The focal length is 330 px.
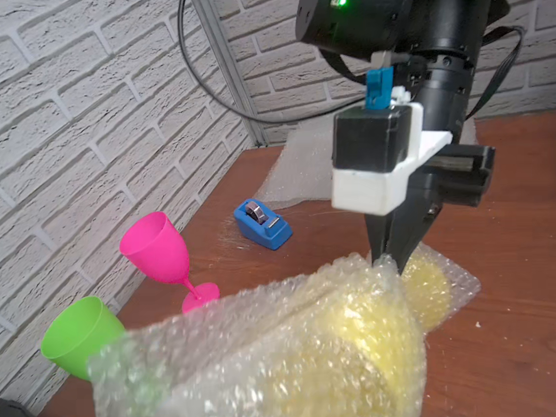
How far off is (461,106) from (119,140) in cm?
62.8

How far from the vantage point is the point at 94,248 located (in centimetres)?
63.2

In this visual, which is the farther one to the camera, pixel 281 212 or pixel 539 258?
pixel 281 212

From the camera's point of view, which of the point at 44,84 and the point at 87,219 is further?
the point at 87,219

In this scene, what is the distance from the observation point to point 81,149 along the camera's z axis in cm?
61.2

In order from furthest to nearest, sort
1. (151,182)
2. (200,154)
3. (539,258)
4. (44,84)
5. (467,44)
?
(200,154), (151,182), (44,84), (539,258), (467,44)

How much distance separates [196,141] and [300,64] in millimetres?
310

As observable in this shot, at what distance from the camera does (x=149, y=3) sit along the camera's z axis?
733mm

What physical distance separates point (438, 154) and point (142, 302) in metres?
0.59

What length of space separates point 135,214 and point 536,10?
798mm

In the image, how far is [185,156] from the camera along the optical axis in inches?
32.24

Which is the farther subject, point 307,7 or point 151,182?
point 151,182

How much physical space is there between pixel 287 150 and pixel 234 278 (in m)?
0.37

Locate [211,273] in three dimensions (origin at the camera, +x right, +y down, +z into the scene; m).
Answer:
(-0.129, 0.119, 0.616)

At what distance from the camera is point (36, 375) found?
1.783ft

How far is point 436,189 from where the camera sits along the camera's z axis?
0.24 metres

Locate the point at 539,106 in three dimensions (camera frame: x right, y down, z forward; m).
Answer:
(0.484, -0.174, 0.664)

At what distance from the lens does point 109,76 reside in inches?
25.92

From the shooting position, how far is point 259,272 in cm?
56.7

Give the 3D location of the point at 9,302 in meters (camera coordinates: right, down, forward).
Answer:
(-0.449, 0.148, 0.513)

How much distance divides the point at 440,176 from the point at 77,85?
2.085 ft

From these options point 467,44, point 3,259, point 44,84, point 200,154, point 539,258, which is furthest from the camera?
point 200,154

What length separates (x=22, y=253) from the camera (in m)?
0.53
